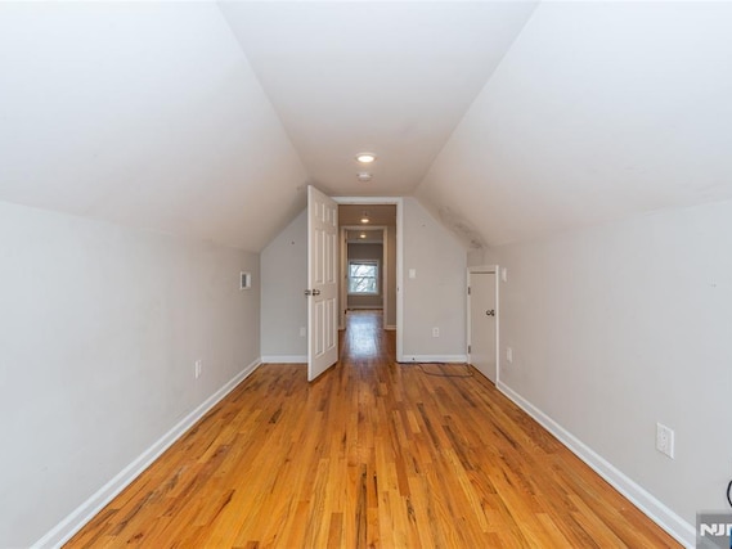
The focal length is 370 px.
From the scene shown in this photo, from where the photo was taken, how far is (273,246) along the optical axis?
4373 millimetres

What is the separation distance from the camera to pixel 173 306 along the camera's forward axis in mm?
2325

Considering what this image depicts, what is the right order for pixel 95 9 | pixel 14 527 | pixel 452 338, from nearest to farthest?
pixel 95 9
pixel 14 527
pixel 452 338

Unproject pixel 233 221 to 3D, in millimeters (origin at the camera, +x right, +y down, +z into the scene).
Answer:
(-1050, -419, 2930)

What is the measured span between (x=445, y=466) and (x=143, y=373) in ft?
5.64

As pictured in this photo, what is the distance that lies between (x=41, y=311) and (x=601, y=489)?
255 centimetres

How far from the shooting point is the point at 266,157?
246 centimetres

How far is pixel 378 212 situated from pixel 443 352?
2.57 metres

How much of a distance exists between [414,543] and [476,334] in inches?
109

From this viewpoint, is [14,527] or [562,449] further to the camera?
[562,449]

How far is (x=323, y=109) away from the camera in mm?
2051

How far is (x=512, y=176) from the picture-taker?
2233 mm

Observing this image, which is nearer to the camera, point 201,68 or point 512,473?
point 201,68

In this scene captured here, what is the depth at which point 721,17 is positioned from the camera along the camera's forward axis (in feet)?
3.00

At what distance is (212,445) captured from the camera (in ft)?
7.42

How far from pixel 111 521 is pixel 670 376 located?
2.43 m

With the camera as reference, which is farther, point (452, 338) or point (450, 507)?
point (452, 338)

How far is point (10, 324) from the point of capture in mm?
1250

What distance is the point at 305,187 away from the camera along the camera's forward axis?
3667 mm

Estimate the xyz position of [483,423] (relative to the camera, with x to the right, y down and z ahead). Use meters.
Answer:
(0.82, 1.04, 2.57)

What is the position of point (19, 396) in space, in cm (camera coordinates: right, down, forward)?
(-120, 42, 128)

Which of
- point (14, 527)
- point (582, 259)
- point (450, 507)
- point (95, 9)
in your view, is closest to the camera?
point (95, 9)

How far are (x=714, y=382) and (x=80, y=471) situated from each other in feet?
8.28
